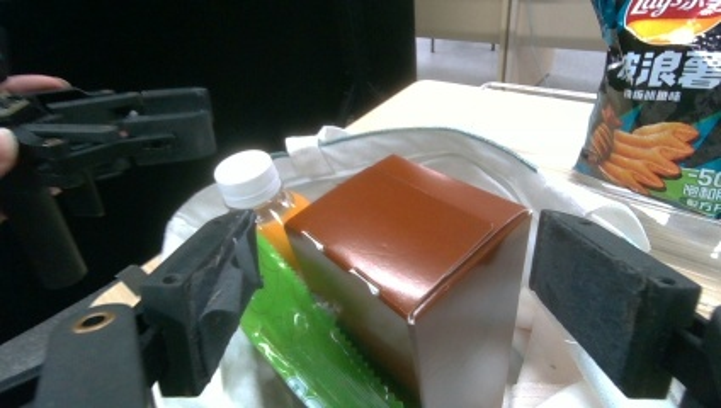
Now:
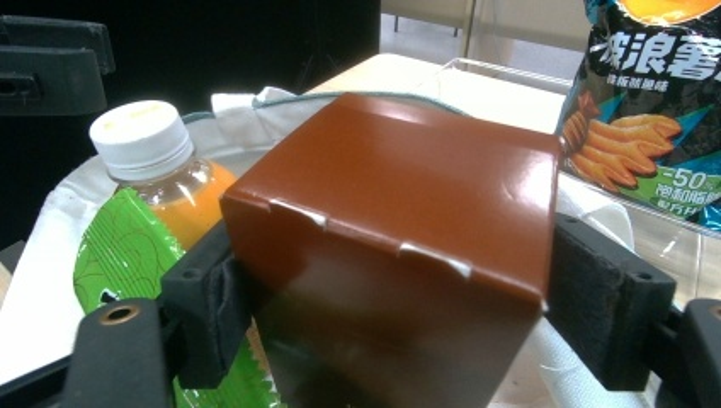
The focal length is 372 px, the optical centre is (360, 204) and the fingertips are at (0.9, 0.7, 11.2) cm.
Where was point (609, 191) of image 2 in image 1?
[641, 194]
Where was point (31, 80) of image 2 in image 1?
[173, 137]
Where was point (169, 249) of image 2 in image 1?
[278, 265]
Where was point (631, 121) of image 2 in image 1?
[651, 129]
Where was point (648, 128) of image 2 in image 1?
[668, 134]
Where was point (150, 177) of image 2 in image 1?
[253, 206]
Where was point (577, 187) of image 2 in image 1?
[581, 192]
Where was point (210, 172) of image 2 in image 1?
[291, 200]
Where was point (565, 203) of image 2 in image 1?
[571, 205]
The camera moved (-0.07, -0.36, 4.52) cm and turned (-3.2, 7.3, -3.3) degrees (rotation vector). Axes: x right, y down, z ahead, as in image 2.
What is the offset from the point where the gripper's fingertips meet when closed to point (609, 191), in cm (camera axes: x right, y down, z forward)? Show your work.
Match in image 1: (641, 194)
Lens distortion: small
With the camera's turn undone = (641, 194) rotated by (3.2, -7.3, 3.3) degrees = (574, 188)
Shift in x = 574 − 609 = -35 px
Pixels from centre = 574 − 360 = 214 px
Depth = (focal length × move right − pixels from centre × move ahead) ÷ shift = (372 × (-0.07) − 214 × 4.52) ÷ (-35) = (-26.04 − 967.28) ÷ (-35) = -993.32 ÷ (-35) = 28.4 cm
Right of the camera ≈ 19.3 cm
Down from the camera ≈ -1.1 cm
From the fingertips = (right, down, depth) − fingertips = (19.3, -1.1, 28.4) − (0.9, 0.7, 11.2) = (18.4, -1.8, 17.2) cm
Would the fingertips close on that exact spot? no
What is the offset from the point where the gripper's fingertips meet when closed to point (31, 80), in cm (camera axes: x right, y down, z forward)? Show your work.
Match in image 1: (173, 137)
Lens distortion: small
With the camera's turn undone = (173, 137) rotated by (3.2, -7.3, 3.3) degrees = (112, 96)
Shift in x = 112 − 31 = 81 px
Pixels from centre = 112 − 360 = -248 px
Depth = (focal length × move right − pixels from centre × move ahead) ÷ shift = (372 × (-0.07) − (-248) × 4.52) ÷ 81 = (-26.04 − (-1120.96)) ÷ 81 = 1094.92 ÷ 81 = 13.5 cm
Right of the camera ≈ -12.1 cm
Down from the camera ≈ -4.6 cm
From the fingertips = (right, down, depth) − fingertips = (-12.1, -4.6, 13.5) − (0.9, 0.7, 11.2) = (-13.0, -5.3, 2.3) cm
Would the fingertips close on that exact spot? no
